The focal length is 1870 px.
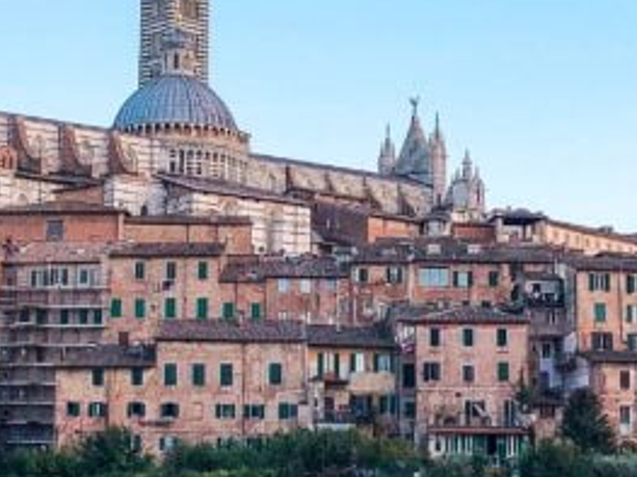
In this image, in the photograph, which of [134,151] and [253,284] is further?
[134,151]

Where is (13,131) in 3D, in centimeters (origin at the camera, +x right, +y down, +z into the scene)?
(-1235, -431, 7526)

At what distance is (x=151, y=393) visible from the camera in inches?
2218

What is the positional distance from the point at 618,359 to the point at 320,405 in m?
9.07

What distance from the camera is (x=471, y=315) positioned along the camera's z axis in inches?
2241

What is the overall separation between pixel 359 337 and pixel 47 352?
10.2m

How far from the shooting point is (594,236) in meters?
78.9

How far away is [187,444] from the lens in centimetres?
5556

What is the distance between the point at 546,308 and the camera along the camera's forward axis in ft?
197

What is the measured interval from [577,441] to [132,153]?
29.8 meters

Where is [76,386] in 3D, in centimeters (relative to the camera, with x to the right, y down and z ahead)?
(-738, 450, 5674)

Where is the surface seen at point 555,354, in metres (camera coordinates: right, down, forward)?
(7.43, 3.65, 59.02)

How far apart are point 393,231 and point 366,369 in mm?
18390

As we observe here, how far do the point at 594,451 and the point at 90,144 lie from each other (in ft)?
104

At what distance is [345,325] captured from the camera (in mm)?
60364

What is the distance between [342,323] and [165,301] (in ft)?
19.0

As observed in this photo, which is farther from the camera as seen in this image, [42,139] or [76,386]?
[42,139]

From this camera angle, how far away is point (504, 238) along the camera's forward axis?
237 ft

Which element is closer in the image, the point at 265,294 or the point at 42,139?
the point at 265,294

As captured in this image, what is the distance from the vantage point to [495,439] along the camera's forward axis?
184ft

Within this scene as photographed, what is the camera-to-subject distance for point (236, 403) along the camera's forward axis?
184 feet
